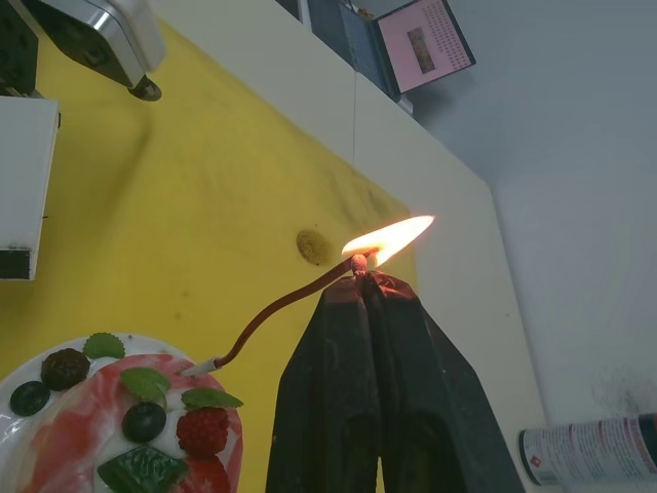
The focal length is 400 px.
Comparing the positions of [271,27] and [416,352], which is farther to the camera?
[271,27]

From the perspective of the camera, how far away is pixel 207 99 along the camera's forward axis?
0.377 metres

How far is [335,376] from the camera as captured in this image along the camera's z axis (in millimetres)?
62

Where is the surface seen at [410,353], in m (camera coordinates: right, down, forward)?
(0.014, 0.018, 0.066)

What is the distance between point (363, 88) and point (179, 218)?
42.9 cm

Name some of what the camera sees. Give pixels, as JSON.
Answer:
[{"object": "flame", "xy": [388, 238]}, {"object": "reddish candle", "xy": [282, 305]}]

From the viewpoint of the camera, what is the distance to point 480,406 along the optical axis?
6.1cm

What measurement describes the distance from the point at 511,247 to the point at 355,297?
74.9 centimetres

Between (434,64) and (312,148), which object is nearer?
(312,148)

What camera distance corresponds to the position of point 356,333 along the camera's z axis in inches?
2.77

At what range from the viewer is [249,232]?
0.341m

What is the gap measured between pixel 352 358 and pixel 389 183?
49.6 cm

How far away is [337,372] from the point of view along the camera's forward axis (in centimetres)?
6.3

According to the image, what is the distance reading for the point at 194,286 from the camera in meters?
0.283

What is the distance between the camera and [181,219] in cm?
30.1

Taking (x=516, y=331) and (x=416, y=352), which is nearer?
(x=416, y=352)

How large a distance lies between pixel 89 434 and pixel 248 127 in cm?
31.7

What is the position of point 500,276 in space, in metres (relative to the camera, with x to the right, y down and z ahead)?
(0.289, 0.056, 0.668)
